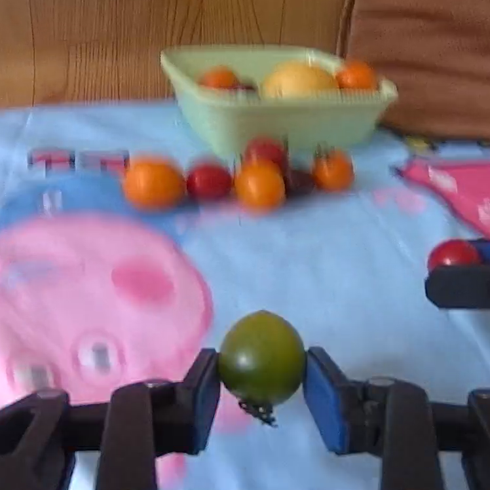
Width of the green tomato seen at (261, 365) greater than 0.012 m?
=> yes
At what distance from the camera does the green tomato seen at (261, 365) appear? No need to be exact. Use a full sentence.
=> In camera coordinates, the green tomato seen at (261, 365) has a depth of 14 cm.
